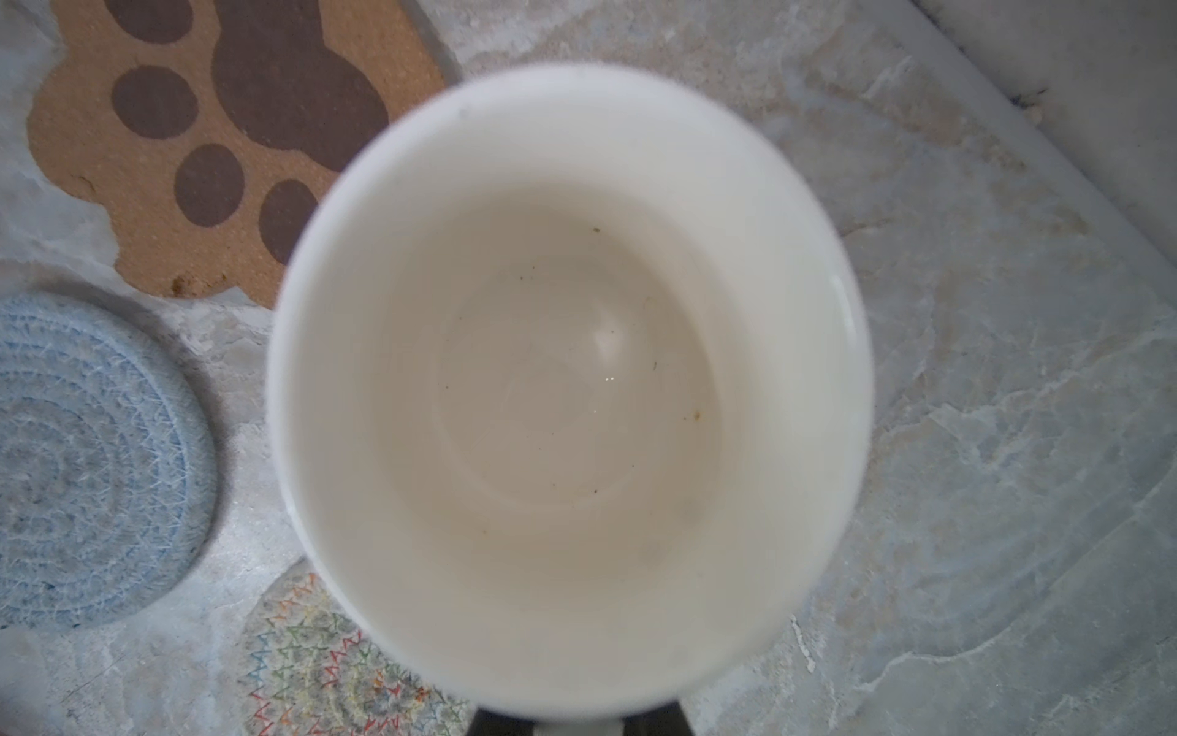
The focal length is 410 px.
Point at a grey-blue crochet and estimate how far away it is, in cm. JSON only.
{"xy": [108, 456], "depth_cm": 14.0}
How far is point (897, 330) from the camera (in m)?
0.16
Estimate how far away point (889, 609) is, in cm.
17.1
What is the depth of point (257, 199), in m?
0.13
